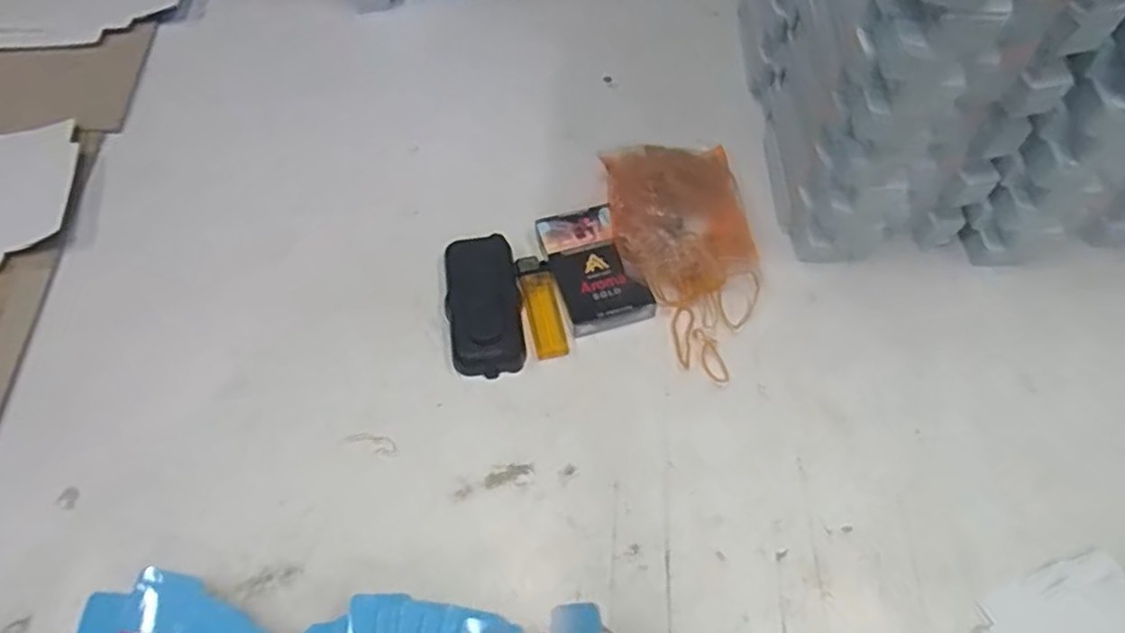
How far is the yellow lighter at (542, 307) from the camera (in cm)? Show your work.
Endpoints: (530, 256), (554, 358)
Physical span ≈ 7.5 cm
Span in pixels = √((554 − 530)² + (358 − 256)²) = 105 px
Focal length ≈ 700 px
Depth = focal length × physical span ÷ span in pixels = 700 × 7.5 ÷ 105 = 50.0 cm
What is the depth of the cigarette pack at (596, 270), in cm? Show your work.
Endpoints: (574, 211), (618, 327)
Physical span ≈ 9.0 cm
Span in pixels = √((618 − 574)² + (327 − 211)²) = 124 px
Depth = focal length × physical span ÷ span in pixels = 700 × 9.0 ÷ 124 = 50.8 cm
